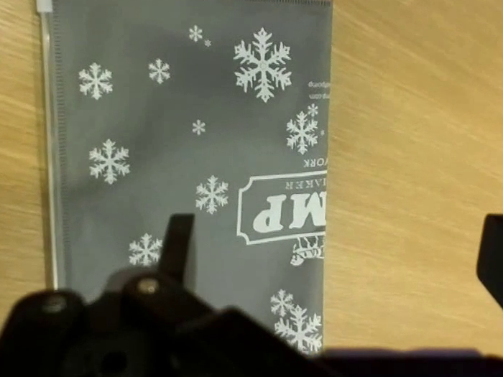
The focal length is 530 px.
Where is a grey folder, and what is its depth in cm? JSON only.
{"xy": [186, 66], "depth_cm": 29.9}
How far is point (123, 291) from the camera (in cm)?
11.4
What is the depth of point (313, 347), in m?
0.370
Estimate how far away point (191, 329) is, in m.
0.093
